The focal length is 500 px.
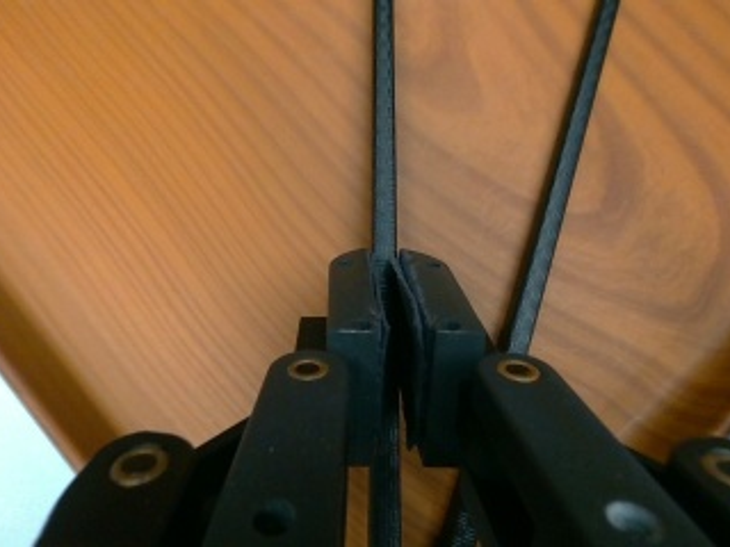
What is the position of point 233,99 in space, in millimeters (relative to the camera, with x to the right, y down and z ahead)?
(-32, -43, 121)

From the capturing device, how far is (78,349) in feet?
0.357

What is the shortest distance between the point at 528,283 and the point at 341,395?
0.067 m

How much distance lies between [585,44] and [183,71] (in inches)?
4.03

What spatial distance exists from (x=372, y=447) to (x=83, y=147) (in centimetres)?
9.8

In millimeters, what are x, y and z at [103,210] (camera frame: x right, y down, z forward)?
(-62, -15, 114)

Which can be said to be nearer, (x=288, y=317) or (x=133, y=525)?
(x=133, y=525)

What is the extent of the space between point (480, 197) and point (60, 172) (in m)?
0.101

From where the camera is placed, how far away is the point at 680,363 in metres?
0.117

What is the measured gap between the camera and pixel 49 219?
113mm

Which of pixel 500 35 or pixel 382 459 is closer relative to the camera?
pixel 382 459

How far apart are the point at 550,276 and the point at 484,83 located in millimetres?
51

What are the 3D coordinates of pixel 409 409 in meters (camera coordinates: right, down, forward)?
(0.007, 0.023, 0.083)

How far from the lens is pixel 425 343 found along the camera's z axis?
0.077 m

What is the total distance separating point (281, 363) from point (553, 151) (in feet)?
0.292

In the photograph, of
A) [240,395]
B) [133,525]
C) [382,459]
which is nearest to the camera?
[133,525]

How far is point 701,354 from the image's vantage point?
0.117 metres

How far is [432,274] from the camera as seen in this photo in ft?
0.293

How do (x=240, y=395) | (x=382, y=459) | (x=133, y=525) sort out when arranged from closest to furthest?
(x=133, y=525) < (x=382, y=459) < (x=240, y=395)

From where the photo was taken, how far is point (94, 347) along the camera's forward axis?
0.358 feet

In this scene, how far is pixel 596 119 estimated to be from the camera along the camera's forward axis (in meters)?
0.126

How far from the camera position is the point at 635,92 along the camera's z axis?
0.128 meters

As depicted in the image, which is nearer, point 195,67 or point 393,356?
point 393,356
